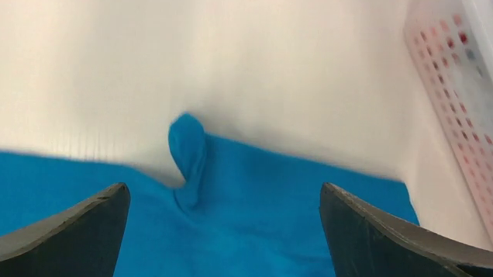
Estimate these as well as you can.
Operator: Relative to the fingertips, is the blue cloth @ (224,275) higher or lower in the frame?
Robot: The blue cloth @ (224,275) is lower in the frame.
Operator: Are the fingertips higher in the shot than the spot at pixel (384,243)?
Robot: Yes.
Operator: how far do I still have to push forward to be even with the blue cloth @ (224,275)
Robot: Something like 0.5 cm.
